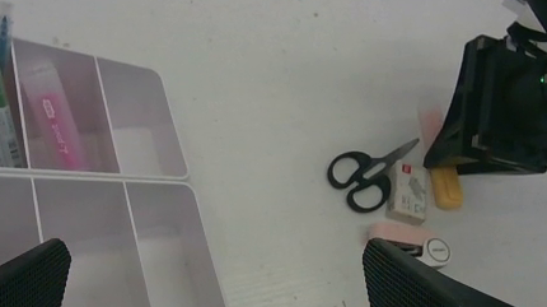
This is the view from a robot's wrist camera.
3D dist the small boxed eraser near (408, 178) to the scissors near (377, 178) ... 28 millimetres
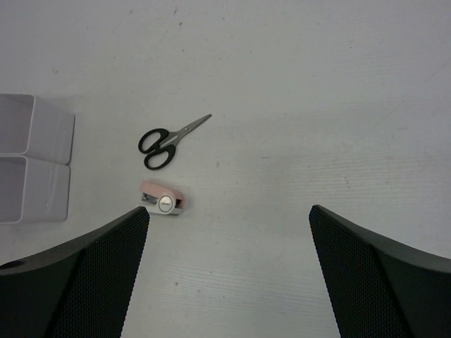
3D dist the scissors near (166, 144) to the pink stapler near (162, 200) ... 86 millimetres
